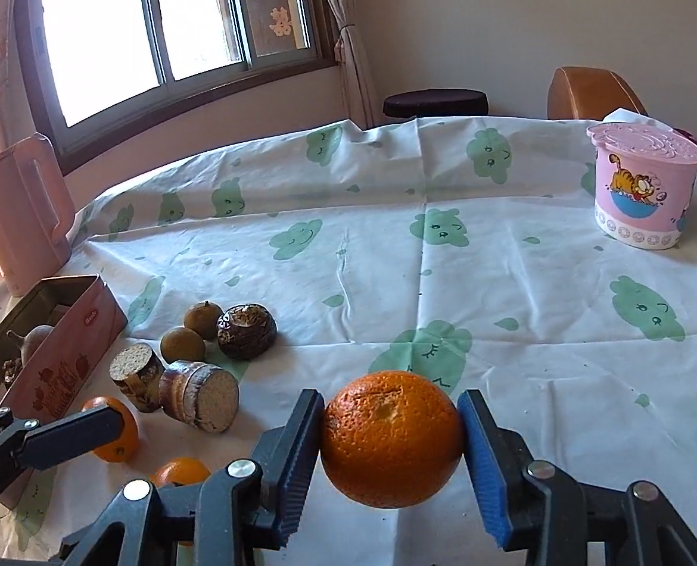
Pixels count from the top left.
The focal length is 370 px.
1. Length of the straight line joining pixel x=594, y=402 and pixel x=360, y=11?
(a) 124.2 centimetres (b) 270.4 centimetres (c) 589.0 centimetres
(b) 270.4 centimetres
2. Estimate the camera's range to pixel x=594, y=402.
(a) 13.7 centimetres (b) 8.6 centimetres
(a) 13.7 centimetres
3. From the camera, how far is pixel x=585, y=162?
(a) 144.9 centimetres (b) 85.4 centimetres (c) 50.4 centimetres (d) 29.7 centimetres
(d) 29.7 centimetres
4. Check if pixel x=360, y=11 is closer to camera than pixel x=227, y=62.
(a) Yes (b) No
(b) No
5. In this image, is pixel x=125, y=233 over 79 centimetres away from the camera?
(a) No (b) Yes
(a) No
6. What's farther from the viewpoint: pixel x=639, y=284 or pixel x=582, y=159?
(a) pixel x=582, y=159 (b) pixel x=639, y=284
(a) pixel x=582, y=159
7. What's the spatial distance between pixel x=639, y=284 and pixel x=227, y=62?
(a) 195.0 centimetres (b) 832.8 centimetres (c) 402.9 centimetres
(a) 195.0 centimetres
8. Report the point-to-point distance between pixel x=585, y=162 and pixel x=125, y=233.
(a) 22.6 centimetres (b) 55.4 centimetres (c) 86.7 centimetres (d) 35.4 centimetres
(b) 55.4 centimetres
